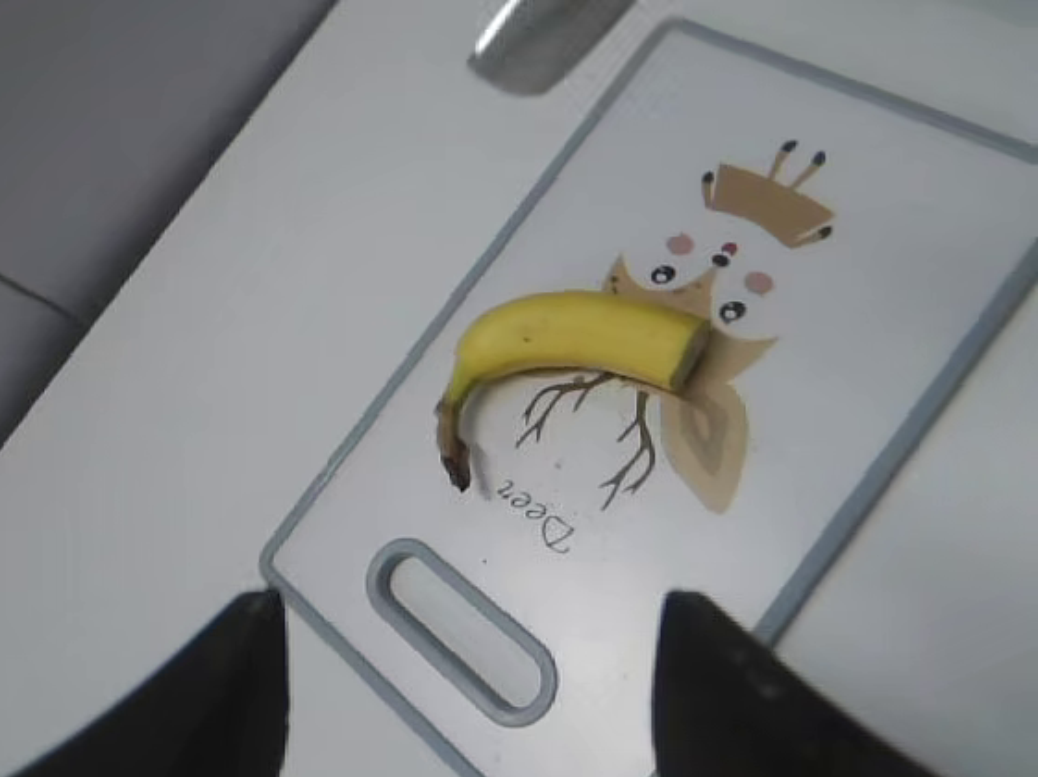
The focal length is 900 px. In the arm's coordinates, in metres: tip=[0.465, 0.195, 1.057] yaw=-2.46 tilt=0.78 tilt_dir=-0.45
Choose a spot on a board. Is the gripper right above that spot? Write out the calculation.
Board: pixel (889, 315)
Where the gripper would land: (731, 712)
Offset right in the picture ≈ 0.079 m
Offset up in the picture ≈ 0.161 m
Picture right, in the arm's axes = (cos(yaw), sin(yaw)) = (cos(-2.46), sin(-2.46)) = (-0.777, -0.630)
Picture up, in the arm's axes = (-sin(yaw), cos(yaw)) = (0.630, -0.777)
Move = offset right × picture right + offset up × picture up = 0.079 × (-0.777, -0.630) + 0.161 × (0.630, -0.777) = (0.040, -0.175) m
Goal = tip + move = (0.465, 0.195) + (0.040, -0.175) = (0.505, 0.020) m
Length of the move = √(0.040² + (-0.175)²) = 0.180 m
Lined up (within 0.02 m)? 0.180 ≥ 0.02, so no
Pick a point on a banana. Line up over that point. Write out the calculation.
Banana: pixel (568, 343)
Where the gripper would land: (731, 712)
Offset right in the picture ≈ -0.053 m
Offset up in the picture ≈ 0.157 m
Picture right, in the arm's axes = (cos(yaw), sin(yaw)) = (cos(-2.46), sin(-2.46)) = (-0.777, -0.630)
Picture up, in the arm's axes = (-sin(yaw), cos(yaw)) = (0.630, -0.777)
Move = offset right × picture right + offset up × picture up = -0.053 × (-0.777, -0.630) + 0.157 × (0.630, -0.777) = (0.140, -0.089) m
Goal = tip + move = (0.465, 0.195) + (0.140, -0.089) = (0.605, 0.106) m
Length of the move = √(0.140² + (-0.089)²) = 0.166 m
Lined up already (within 0.02 m)? 0.166 ≥ 0.02, so no
